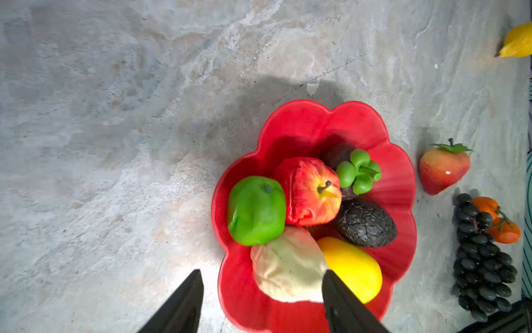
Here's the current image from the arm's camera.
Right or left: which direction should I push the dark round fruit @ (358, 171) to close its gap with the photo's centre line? left
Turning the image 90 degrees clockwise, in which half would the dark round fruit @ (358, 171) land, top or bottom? bottom
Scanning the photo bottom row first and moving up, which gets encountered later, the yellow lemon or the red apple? the red apple
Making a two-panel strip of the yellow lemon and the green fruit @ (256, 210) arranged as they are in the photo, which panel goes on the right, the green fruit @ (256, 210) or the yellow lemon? the yellow lemon
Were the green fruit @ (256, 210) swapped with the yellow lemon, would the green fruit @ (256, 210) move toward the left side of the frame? no
